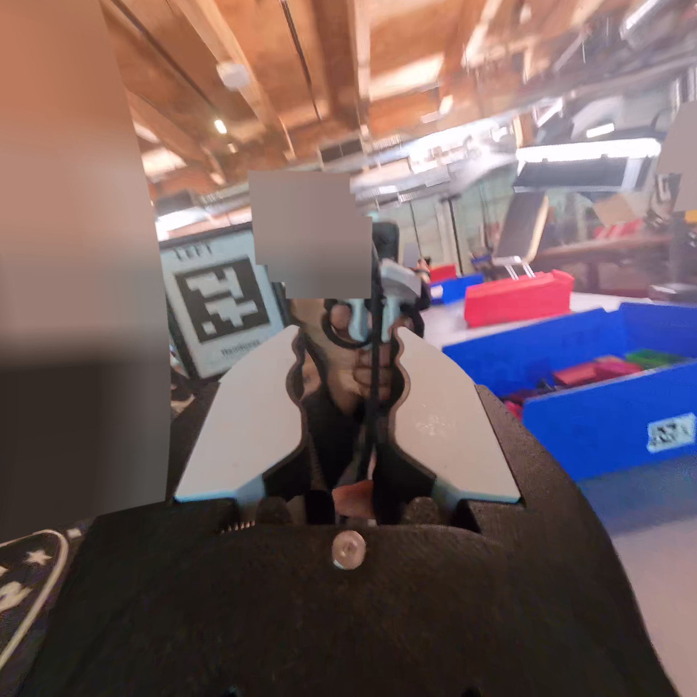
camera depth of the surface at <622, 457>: 27 cm
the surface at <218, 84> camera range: 331 cm
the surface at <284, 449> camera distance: 7 cm
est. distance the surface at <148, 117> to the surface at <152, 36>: 89 cm
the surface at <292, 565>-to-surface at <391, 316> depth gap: 19 cm
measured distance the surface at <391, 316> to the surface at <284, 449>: 18 cm
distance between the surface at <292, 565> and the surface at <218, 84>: 468 cm
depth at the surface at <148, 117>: 329 cm
